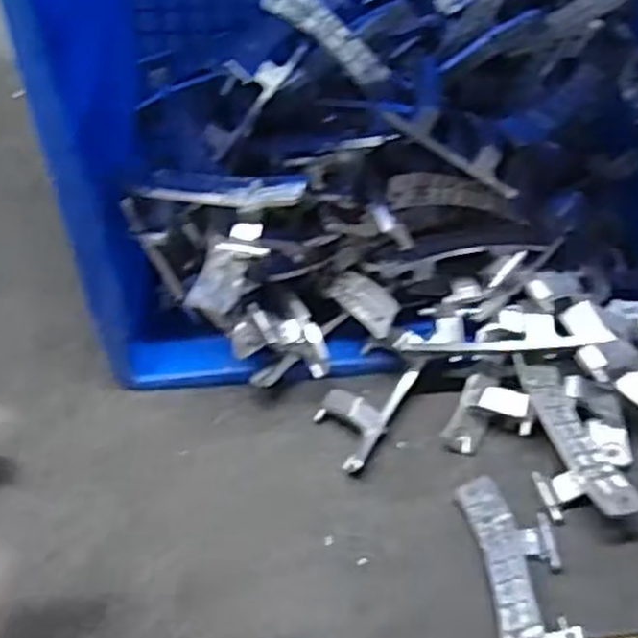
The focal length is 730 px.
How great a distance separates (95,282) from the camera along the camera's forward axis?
0.545 meters

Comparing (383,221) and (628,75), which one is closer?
(383,221)

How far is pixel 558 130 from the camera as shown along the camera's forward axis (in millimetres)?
720

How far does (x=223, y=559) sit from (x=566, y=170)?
48.5 cm

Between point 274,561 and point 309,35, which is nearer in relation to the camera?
point 274,561

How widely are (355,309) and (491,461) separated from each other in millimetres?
161

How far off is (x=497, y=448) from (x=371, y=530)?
122mm

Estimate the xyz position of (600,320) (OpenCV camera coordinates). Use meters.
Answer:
(0.234, -0.001, 0.619)

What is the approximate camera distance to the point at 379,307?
597 mm

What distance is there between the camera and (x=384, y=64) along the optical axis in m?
0.625

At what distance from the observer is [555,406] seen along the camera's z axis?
59.7 centimetres

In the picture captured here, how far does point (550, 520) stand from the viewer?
57.5 centimetres

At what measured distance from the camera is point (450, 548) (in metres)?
0.563

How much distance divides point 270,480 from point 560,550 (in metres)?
0.220

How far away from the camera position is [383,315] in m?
0.592

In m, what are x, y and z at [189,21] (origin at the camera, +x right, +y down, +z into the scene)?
(-0.129, -0.296, 0.689)

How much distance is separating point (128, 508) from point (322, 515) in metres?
0.149

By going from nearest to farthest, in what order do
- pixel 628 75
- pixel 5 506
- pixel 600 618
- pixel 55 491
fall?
1. pixel 5 506
2. pixel 600 618
3. pixel 55 491
4. pixel 628 75

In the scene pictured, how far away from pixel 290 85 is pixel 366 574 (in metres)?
0.388

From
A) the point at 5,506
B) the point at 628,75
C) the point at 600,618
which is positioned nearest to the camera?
the point at 5,506

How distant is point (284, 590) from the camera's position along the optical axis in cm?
54.7

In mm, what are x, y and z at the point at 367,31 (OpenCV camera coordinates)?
(43, -249, 601)

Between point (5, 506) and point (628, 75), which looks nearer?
point (5, 506)
